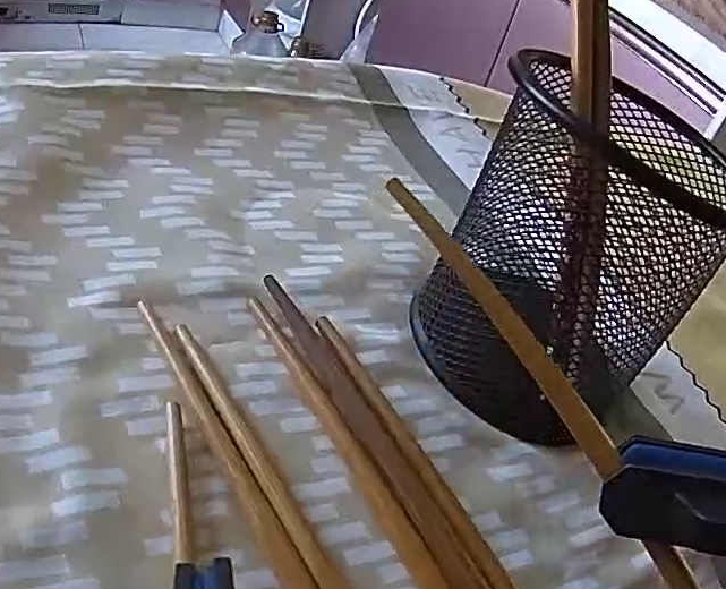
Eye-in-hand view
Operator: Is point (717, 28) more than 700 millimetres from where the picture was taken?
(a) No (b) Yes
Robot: (b) Yes
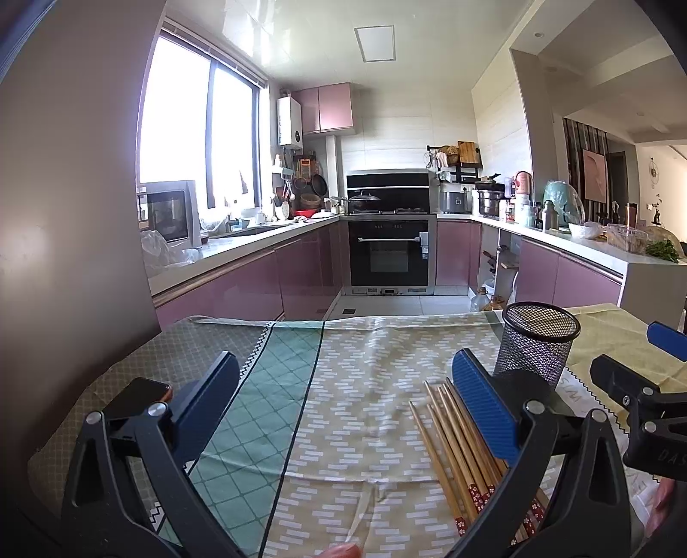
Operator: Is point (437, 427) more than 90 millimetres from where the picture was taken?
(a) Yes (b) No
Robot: (a) Yes
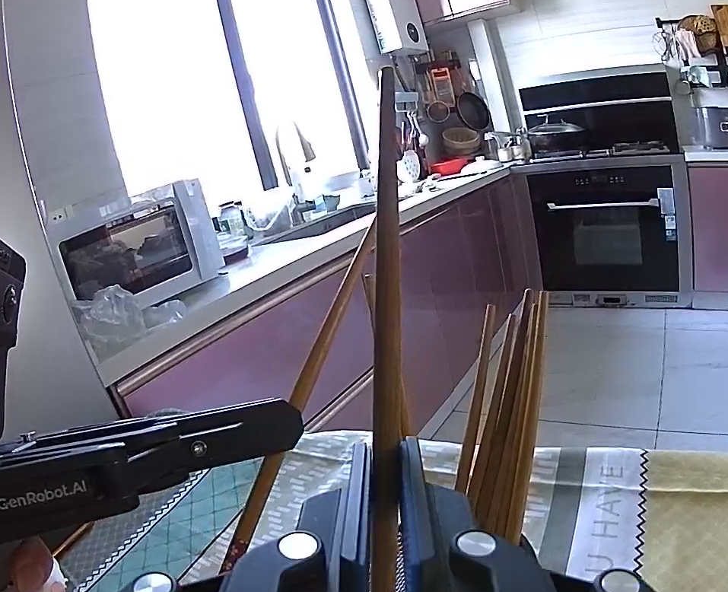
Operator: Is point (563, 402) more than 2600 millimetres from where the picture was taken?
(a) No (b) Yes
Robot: (a) No
